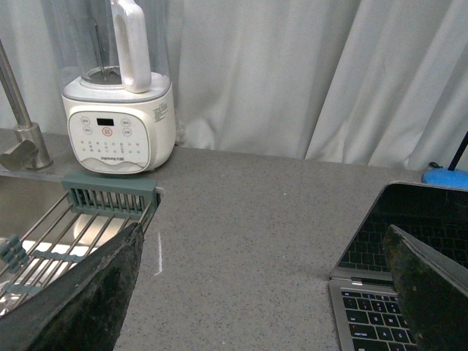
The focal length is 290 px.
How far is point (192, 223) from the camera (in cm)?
51.8
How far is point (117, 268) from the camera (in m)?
0.080
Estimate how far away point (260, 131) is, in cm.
70.4
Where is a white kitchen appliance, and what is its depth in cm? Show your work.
Pixel: (119, 106)
Edges: (62, 97), (168, 79)
Size in the image = √((168 − 62)² + (97 − 79)²) = 108 px
Real size ≈ 20.7 cm
Distance from the camera = focal length × real size ÷ size in the image = 290 × 20.7 ÷ 108 = 55.6 cm
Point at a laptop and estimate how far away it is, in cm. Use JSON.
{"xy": [429, 212], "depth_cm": 30.5}
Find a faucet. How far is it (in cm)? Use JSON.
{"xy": [30, 153], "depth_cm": 58.4}
